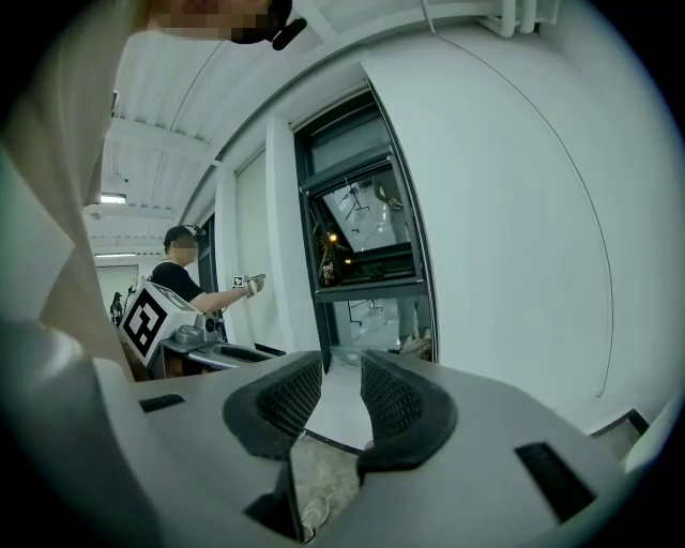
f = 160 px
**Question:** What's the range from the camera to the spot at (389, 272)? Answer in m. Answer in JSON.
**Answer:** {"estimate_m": 1.27}

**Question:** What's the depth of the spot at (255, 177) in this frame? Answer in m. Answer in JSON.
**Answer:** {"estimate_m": 1.37}

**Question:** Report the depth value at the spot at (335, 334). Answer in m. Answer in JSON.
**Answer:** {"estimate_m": 1.28}

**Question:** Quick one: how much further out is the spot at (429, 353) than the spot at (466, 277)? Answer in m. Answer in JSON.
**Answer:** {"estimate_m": 0.50}

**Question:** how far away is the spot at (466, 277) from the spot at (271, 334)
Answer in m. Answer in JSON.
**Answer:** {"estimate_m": 1.48}

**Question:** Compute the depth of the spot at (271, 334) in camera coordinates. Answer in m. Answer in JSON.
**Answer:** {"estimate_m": 1.36}

